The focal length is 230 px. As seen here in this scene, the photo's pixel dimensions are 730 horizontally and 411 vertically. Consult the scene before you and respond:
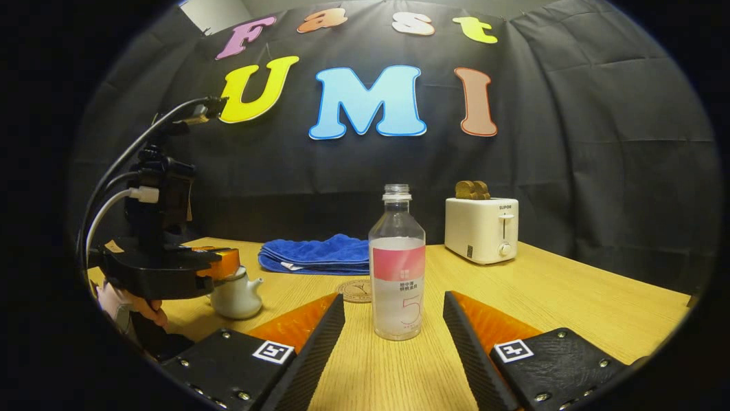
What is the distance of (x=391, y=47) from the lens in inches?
23.15

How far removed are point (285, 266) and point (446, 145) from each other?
0.568 m

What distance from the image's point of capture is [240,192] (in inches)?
25.76

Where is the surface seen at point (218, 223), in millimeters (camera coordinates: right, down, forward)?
(-537, 75, 671)

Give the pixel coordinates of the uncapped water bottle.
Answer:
[396,271]

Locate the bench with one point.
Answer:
[571, 300]

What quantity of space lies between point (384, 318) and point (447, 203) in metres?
0.461

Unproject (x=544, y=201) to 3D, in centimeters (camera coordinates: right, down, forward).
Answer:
(61.3, -1.2, 57.9)

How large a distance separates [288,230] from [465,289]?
533 millimetres

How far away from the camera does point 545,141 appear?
566 mm

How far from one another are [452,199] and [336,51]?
69.2 centimetres

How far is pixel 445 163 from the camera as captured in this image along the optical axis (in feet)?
2.001

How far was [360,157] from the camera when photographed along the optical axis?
2.028 feet

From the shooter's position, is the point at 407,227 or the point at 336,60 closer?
the point at 407,227

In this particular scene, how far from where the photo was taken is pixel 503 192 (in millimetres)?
610

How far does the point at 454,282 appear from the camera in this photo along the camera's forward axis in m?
0.362

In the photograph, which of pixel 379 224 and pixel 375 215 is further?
pixel 375 215

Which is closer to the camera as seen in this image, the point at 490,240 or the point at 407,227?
the point at 407,227

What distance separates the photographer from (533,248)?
19.26 inches
